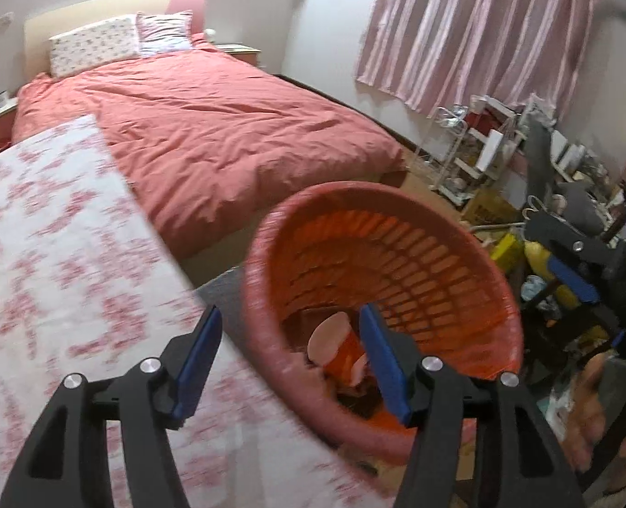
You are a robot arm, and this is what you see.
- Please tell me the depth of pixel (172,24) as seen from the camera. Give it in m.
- ~1.332 m.
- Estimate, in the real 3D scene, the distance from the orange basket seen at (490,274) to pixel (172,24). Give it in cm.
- ~233.1 cm.
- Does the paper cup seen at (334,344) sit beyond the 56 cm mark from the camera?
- No.
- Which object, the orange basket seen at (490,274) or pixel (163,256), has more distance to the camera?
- The orange basket seen at (490,274).
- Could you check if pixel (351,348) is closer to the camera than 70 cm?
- Yes.
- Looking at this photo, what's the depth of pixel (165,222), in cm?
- ~50.4 cm.
